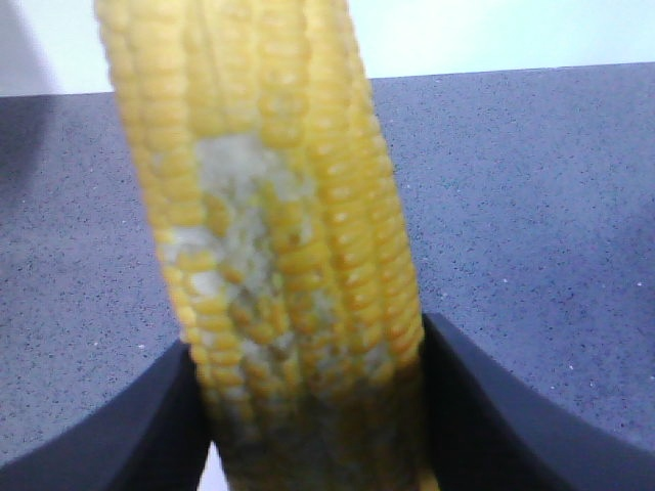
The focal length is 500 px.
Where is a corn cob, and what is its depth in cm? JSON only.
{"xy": [258, 145], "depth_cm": 8.5}
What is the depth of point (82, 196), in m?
0.510
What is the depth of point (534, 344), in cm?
41.5
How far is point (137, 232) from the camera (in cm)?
48.6
